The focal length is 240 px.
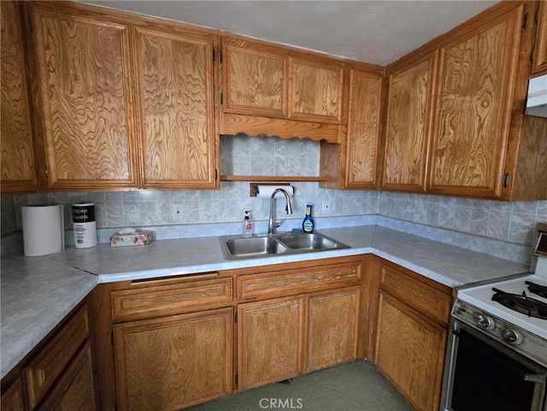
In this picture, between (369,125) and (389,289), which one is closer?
(389,289)

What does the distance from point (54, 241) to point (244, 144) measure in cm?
135

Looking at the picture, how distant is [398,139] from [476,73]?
57cm

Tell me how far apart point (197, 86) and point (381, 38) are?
1.19 m

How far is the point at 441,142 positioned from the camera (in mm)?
1488

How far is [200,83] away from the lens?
146 cm

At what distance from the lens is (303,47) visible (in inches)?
64.6

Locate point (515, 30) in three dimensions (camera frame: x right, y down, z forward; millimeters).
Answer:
(1140, -822, 1130)

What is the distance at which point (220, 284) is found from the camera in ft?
4.50

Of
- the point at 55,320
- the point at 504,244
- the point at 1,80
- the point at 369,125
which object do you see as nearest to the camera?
the point at 55,320

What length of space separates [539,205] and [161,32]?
2.31 metres

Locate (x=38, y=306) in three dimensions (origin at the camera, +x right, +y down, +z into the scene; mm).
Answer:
(-841, 362, 858)

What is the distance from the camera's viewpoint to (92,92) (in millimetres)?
1295

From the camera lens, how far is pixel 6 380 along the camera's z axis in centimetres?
66

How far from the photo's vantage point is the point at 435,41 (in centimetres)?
150

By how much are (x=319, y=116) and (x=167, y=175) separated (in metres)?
1.12

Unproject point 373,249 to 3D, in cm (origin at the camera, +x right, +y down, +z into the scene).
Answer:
(70, 31, 168)

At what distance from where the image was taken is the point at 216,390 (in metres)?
1.44

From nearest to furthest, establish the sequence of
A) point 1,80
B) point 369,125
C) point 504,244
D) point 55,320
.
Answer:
point 55,320 < point 1,80 < point 504,244 < point 369,125

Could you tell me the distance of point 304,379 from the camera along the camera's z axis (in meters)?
1.68

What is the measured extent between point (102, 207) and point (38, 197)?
0.35 metres

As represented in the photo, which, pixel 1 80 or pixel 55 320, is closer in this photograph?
pixel 55 320

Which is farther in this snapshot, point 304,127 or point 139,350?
point 304,127
